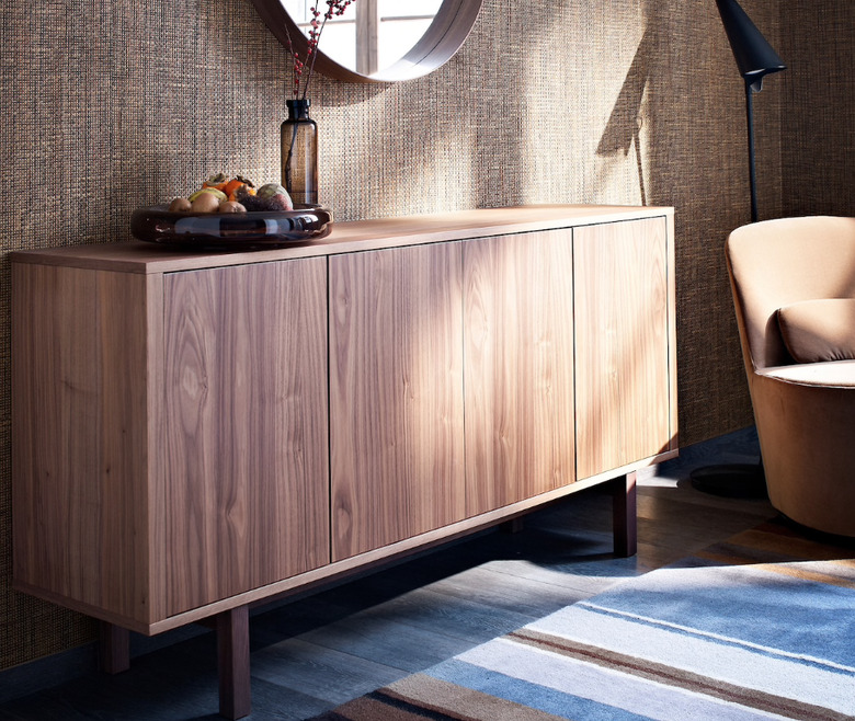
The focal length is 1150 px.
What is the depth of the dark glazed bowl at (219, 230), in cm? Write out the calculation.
Opposite edges: (130, 226), (331, 229)
Actual size ≈ 33.4 cm
Size in the image = √((331 − 130)² + (229 − 226)²) = 201 px
Depth = focal length × actual size / size in the image = 1150 × 33.4 / 201 = 191.1 cm
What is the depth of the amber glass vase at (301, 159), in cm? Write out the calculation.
Opposite edges: (299, 99), (298, 206)
Actual size ≈ 21.2 cm
Size in the image = √((299 − 298)² + (206 − 99)²) = 107 px
Depth = focal length × actual size / size in the image = 1150 × 21.2 / 107 = 227.9 cm
